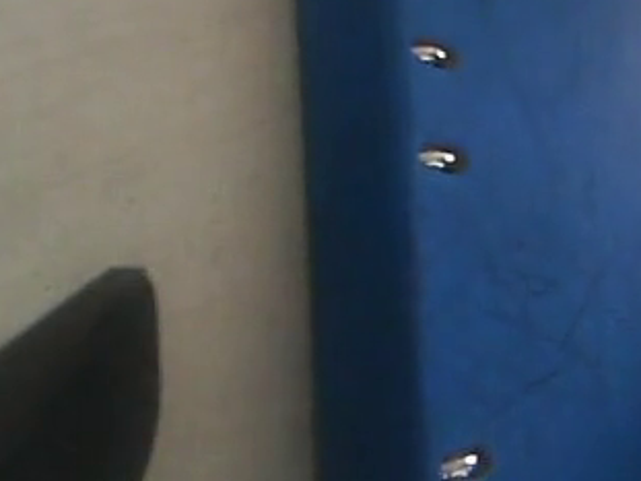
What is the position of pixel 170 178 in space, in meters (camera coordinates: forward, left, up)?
(0.166, 0.024, 0.010)

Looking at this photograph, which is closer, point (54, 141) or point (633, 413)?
point (54, 141)

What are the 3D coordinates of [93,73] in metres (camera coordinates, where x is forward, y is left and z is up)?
(0.159, 0.035, 0.026)

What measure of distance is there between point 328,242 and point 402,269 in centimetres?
1.9

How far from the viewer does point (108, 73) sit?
0.16 m

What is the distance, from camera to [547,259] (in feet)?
0.62

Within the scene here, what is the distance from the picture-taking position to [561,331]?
188 millimetres

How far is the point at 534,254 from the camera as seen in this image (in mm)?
185

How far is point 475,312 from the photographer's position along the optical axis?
17.1 cm

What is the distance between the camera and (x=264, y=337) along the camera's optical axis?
0.573 ft

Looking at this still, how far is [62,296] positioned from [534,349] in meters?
0.08

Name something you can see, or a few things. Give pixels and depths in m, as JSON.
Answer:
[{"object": "binder", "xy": [541, 252], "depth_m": 0.187}]

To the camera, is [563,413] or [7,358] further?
[563,413]

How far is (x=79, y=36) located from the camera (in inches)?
6.24

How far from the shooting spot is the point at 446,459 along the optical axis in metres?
0.16

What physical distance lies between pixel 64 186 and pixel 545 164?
89 millimetres

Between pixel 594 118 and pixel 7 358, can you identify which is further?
pixel 594 118
